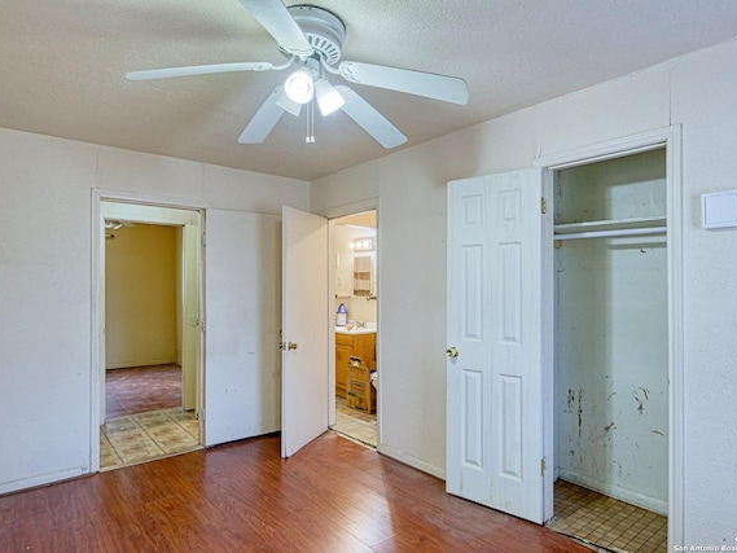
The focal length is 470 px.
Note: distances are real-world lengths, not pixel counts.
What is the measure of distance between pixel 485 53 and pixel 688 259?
4.26 ft

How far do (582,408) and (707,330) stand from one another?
4.36ft

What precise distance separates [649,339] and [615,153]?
1210mm

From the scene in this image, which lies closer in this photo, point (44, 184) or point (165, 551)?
point (165, 551)

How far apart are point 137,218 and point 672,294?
4.74 metres

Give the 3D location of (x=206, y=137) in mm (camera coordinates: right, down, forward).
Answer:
(-1125, -965, 3269)

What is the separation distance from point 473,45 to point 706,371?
1.74 m

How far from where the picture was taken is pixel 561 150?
2.55 meters

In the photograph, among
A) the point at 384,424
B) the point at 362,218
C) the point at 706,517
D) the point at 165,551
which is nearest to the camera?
the point at 706,517

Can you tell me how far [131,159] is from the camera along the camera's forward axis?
3.58 metres

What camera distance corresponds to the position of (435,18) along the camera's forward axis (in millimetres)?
1790

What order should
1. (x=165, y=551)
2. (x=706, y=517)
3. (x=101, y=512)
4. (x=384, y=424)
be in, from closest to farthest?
(x=706, y=517), (x=165, y=551), (x=101, y=512), (x=384, y=424)

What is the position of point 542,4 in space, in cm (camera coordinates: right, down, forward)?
(64, -100, 169)

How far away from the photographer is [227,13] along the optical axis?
1758 mm

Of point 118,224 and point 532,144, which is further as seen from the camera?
point 118,224

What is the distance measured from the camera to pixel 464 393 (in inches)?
114

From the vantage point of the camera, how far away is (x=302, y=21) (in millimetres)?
1712

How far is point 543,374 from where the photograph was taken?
258cm

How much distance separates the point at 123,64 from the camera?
2.19 metres

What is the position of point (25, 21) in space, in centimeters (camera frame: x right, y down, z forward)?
(-133, -99, 184)

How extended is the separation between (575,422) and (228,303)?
9.46 ft

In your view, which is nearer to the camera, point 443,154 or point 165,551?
point 165,551

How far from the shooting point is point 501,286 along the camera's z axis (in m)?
2.71
